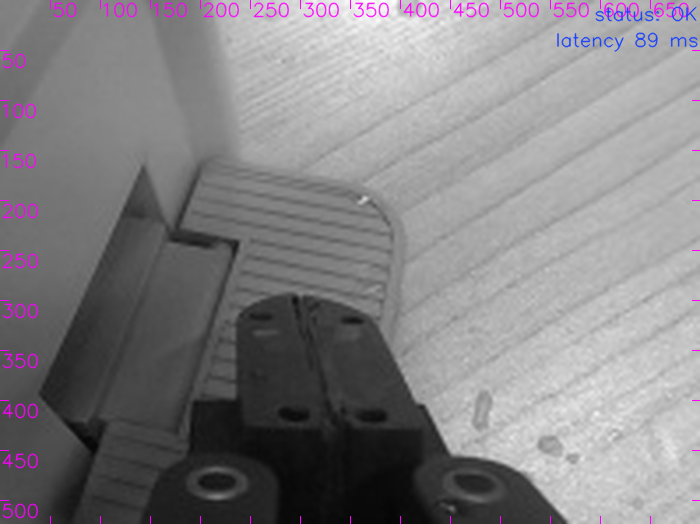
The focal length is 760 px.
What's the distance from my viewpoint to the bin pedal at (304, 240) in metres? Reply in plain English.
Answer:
About 0.130m.
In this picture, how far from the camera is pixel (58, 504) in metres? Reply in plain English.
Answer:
0.087m or so.
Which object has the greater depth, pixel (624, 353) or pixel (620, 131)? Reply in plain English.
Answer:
The farther one is pixel (620, 131).
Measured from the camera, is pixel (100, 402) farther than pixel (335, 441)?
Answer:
yes
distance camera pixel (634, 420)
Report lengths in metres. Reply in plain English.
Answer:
About 0.123m.
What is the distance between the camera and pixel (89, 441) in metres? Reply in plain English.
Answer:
It's 0.102m away.
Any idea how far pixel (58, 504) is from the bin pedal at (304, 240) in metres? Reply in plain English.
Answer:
Approximately 0.061m.
